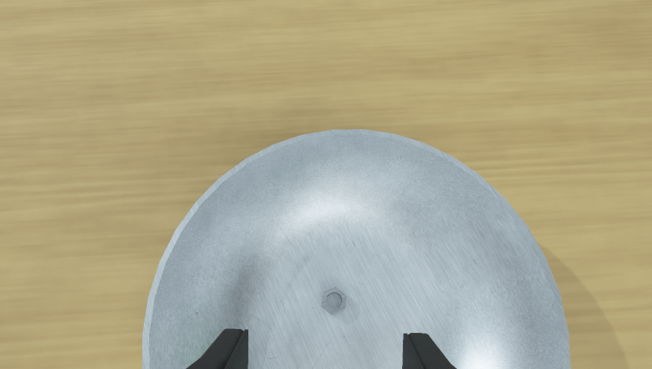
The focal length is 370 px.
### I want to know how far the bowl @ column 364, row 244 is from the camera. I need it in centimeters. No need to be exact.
Around 22 centimeters.

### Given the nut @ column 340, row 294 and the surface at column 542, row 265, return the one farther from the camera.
The more distant is the nut @ column 340, row 294.

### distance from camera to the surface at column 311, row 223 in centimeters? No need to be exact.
22 centimeters, roughly.

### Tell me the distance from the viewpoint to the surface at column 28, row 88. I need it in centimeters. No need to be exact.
It's roughly 26 centimeters from the lens.

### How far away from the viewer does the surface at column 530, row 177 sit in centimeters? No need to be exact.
About 23 centimeters.

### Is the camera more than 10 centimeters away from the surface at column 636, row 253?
yes

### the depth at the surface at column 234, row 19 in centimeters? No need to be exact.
The camera is 28 centimeters from the surface at column 234, row 19.

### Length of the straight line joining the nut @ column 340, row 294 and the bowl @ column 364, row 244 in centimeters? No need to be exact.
Close to 3 centimeters.

